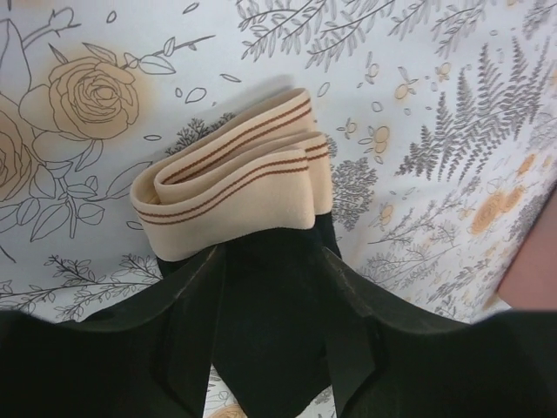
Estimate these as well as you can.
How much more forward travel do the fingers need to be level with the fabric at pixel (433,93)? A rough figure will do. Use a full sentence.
Along where the gripper points, the separation between its tips and the fabric at pixel (433,93) is 0.10 m.
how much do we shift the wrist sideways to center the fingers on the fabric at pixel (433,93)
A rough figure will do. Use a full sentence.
Centering the tool tip on the fabric at pixel (433,93) calls for a sideways translation of 0.09 m to the right.
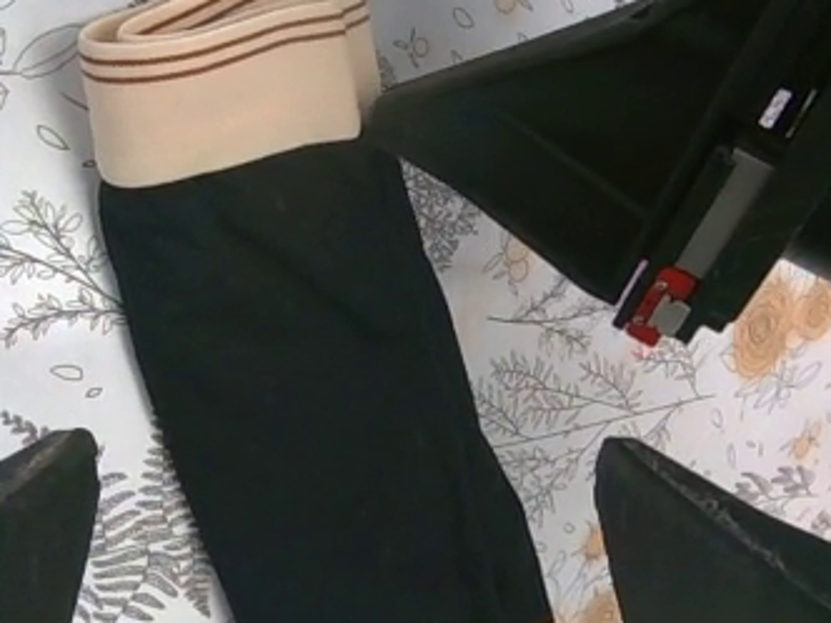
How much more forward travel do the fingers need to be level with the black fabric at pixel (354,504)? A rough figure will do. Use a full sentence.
Along where the gripper points, the separation between its tips and the black fabric at pixel (354,504) is 0.07 m.
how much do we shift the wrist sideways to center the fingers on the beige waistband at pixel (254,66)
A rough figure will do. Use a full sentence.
Centering the tool tip on the beige waistband at pixel (254,66) calls for a sideways translation of 0.02 m to the left.
